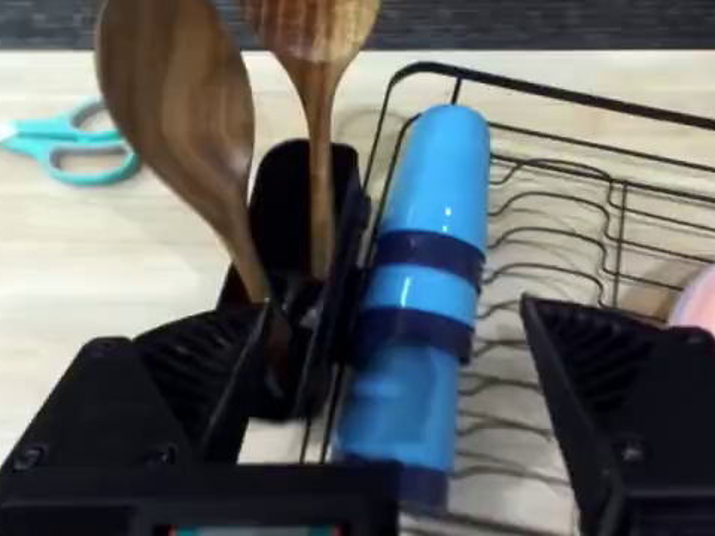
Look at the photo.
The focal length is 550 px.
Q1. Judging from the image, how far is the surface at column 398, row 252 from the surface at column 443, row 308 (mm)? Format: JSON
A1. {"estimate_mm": 44}

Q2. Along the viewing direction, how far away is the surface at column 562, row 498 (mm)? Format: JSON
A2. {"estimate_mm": 373}

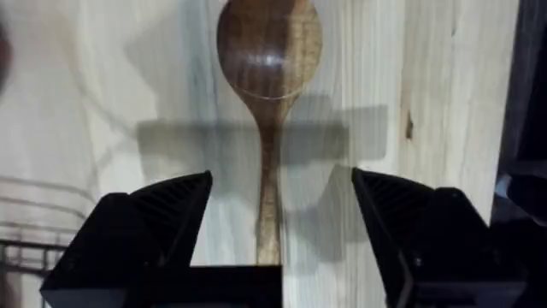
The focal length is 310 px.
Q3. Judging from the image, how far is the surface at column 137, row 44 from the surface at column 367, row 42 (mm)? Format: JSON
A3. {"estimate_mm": 160}

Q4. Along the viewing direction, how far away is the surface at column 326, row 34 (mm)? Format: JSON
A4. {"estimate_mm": 220}

